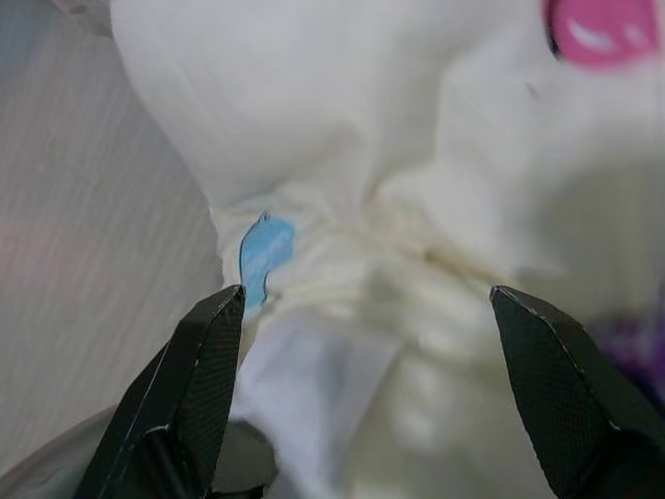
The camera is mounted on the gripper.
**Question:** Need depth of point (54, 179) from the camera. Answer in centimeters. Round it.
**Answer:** It's roughly 91 centimeters from the lens.

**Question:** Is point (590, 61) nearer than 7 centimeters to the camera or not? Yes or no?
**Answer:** no

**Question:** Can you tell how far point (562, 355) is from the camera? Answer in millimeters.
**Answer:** It's about 79 millimeters away.

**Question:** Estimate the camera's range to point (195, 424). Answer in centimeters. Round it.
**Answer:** That's 8 centimeters.

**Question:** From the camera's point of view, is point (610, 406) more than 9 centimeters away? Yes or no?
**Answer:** no

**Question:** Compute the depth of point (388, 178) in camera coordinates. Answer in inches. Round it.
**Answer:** It's 7 inches away.

